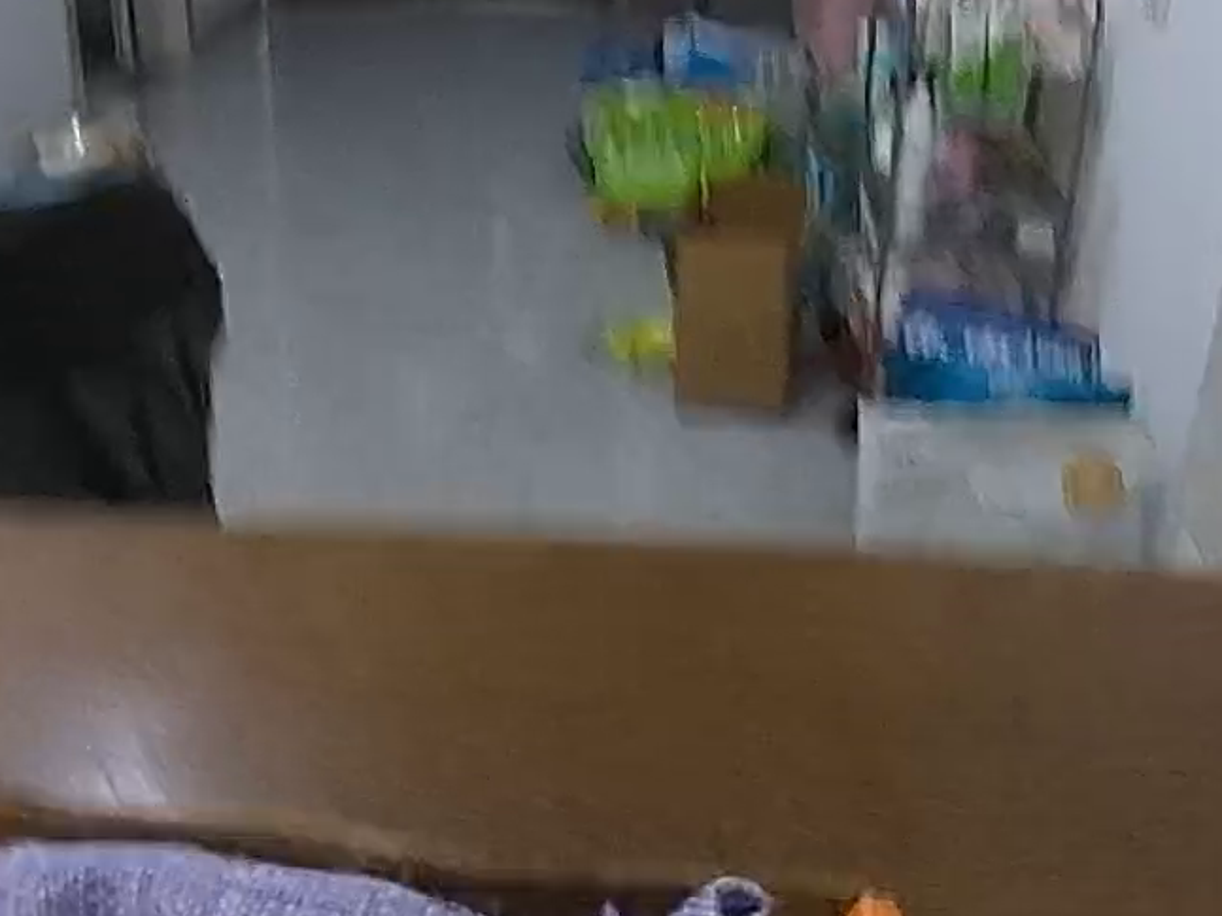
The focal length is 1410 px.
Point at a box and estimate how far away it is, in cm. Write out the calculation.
Location: (737, 263)
Edge pixels: (674, 286), (798, 295)
Span in the image = √((798 − 674)² + (295 − 286)²) = 124 px
True span ≈ 16.7 cm
Depth = focal length × true span ÷ span in the image = 1410 × 16.7 ÷ 124 = 189.9 cm
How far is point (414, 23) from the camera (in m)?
3.78
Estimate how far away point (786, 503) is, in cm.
179.2
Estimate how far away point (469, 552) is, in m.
0.38
